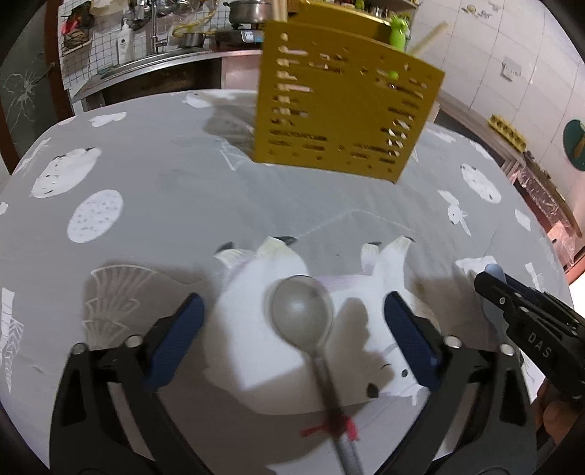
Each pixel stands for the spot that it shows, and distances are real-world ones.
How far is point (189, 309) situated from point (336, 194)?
5.73 inches

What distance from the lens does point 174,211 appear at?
15.3 centimetres

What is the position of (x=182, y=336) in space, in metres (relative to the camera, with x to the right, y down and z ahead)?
(-0.048, 0.046, 0.084)

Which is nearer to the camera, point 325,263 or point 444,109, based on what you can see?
point 325,263

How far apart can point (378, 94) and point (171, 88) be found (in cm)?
93.4

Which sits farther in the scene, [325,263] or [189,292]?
[325,263]

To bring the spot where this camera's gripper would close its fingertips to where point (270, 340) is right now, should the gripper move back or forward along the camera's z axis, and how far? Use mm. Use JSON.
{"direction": "back", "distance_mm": 19}

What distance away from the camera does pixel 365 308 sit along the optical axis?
0.130 metres

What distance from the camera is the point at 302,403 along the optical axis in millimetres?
92

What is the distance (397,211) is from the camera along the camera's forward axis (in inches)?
7.44

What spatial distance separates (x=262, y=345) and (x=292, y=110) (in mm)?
168

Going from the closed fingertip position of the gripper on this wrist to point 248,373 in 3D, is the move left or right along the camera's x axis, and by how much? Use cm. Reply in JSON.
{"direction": "left", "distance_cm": 2.2}

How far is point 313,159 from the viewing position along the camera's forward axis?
201 mm

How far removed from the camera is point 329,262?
0.147 meters

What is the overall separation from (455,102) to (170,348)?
1.520 metres

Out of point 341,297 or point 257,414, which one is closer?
point 257,414

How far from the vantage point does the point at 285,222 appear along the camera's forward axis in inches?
6.38

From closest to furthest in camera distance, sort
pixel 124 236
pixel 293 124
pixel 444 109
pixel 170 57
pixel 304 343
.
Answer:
pixel 304 343 < pixel 124 236 < pixel 293 124 < pixel 170 57 < pixel 444 109

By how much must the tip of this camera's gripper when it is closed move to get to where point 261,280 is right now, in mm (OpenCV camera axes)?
(-18, -6, 2)

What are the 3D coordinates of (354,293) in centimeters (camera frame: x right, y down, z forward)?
(3.9, 3.8, 13.5)

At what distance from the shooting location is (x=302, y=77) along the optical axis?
0.462ft

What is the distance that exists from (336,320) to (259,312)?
4.4 cm

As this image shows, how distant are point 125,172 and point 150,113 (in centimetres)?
14.2

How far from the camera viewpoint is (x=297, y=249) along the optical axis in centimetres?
15.0

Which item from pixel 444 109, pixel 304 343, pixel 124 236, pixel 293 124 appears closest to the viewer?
pixel 304 343

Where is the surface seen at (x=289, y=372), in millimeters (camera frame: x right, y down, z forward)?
(-2, 72, 102)

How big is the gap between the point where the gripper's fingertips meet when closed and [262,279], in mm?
19
